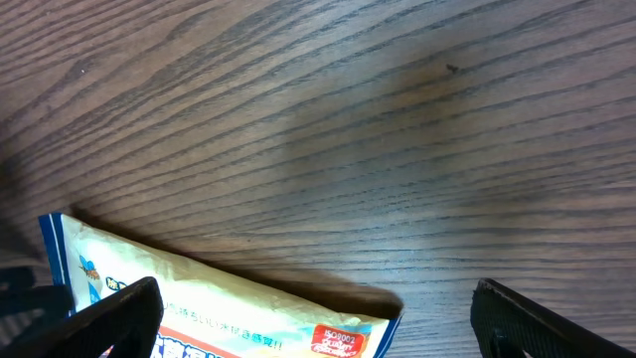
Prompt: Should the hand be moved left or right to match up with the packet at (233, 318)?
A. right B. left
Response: B. left

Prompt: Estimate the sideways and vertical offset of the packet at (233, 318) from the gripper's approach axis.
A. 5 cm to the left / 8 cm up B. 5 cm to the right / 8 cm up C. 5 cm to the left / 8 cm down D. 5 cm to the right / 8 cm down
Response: C. 5 cm to the left / 8 cm down

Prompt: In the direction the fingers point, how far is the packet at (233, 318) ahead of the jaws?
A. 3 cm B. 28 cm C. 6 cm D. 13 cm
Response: C. 6 cm

